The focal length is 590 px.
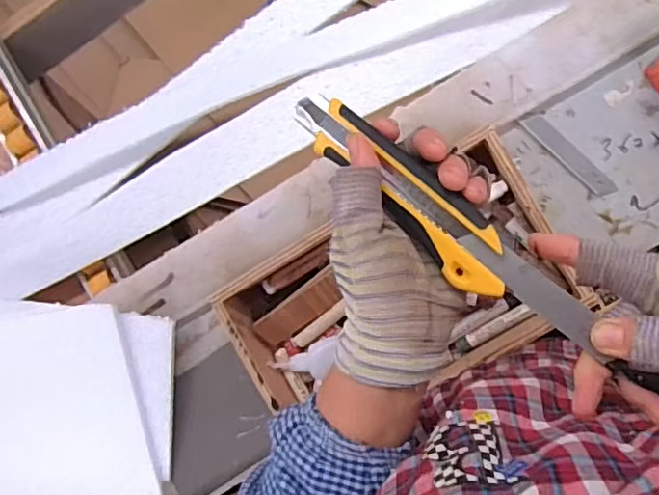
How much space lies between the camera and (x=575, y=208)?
1.641 ft

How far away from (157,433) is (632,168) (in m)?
0.499

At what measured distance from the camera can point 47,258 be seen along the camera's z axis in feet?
2.072

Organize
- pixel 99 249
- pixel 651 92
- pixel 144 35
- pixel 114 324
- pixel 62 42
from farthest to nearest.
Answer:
pixel 144 35
pixel 62 42
pixel 99 249
pixel 114 324
pixel 651 92

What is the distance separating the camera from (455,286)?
30.3 centimetres

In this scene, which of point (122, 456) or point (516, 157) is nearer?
point (516, 157)

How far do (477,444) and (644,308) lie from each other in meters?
0.109

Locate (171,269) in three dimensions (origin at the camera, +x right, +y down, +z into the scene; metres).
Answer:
(-0.146, 0.021, 0.566)

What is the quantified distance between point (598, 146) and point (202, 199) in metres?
0.370

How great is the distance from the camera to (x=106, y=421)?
58.2cm

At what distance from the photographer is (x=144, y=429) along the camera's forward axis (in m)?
0.571

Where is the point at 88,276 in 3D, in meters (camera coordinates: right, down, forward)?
(-0.252, 0.030, 0.647)

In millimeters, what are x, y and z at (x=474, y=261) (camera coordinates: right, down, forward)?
(75, 7, 297)

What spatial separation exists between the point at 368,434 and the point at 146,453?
0.337 m

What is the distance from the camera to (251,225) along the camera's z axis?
1.795 ft

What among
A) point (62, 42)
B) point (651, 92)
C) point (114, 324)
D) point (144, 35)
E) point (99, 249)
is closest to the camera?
point (651, 92)

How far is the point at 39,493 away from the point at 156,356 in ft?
0.629

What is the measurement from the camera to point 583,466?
0.231 metres

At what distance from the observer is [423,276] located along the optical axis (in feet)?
0.978

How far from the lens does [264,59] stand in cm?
57.2

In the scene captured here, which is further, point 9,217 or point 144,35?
point 144,35

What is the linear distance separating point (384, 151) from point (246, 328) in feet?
0.903

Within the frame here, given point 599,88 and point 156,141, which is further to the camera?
point 156,141
